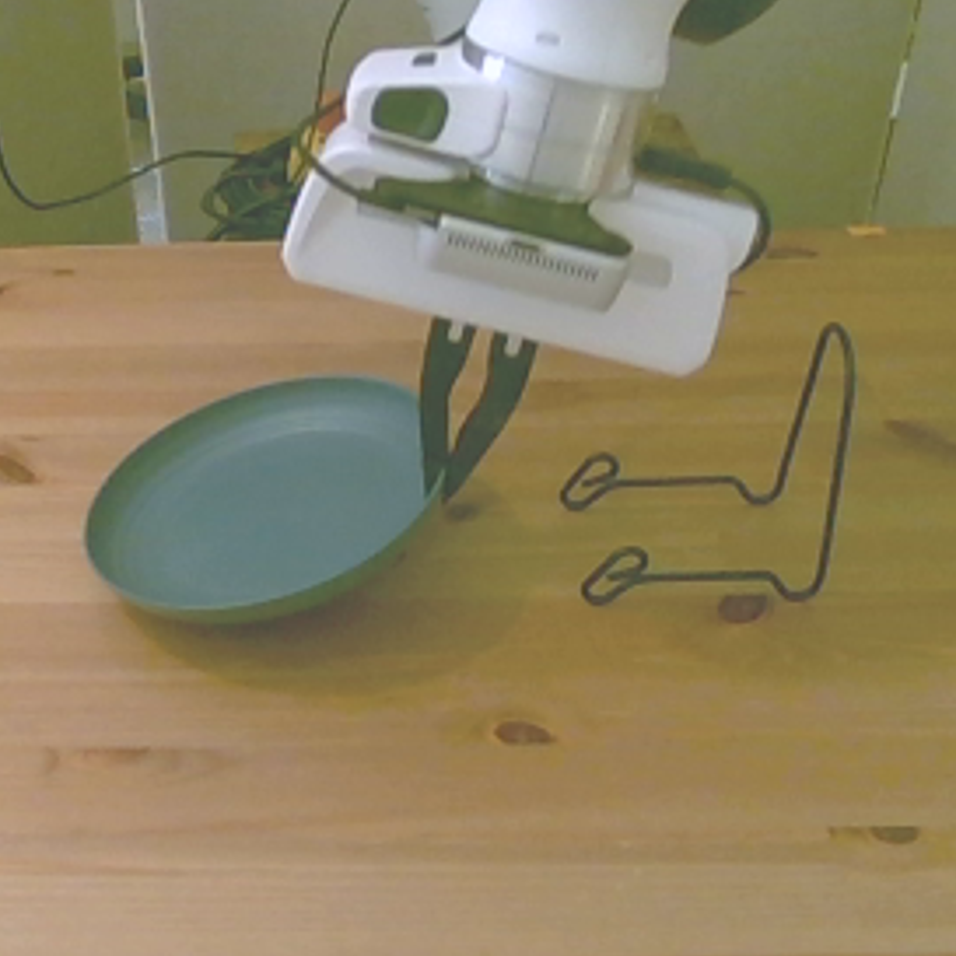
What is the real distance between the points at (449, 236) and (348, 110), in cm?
7.5
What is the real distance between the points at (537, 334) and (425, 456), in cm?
8.5
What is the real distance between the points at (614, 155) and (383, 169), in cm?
9.7
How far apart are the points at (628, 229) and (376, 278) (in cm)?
11.2
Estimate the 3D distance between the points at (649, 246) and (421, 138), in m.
0.11
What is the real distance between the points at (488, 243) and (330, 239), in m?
0.07
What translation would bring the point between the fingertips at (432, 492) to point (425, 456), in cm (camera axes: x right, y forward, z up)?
-0.5, -2.0, 1.9
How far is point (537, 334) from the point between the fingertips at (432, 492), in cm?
10.6
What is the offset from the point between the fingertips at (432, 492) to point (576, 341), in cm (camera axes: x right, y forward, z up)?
5.9, -6.1, 7.4
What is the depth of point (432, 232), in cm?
60.8
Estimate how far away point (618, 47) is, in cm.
54.6
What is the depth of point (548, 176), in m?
0.56
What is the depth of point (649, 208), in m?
0.59
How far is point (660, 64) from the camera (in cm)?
56.3
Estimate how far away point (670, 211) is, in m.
0.59
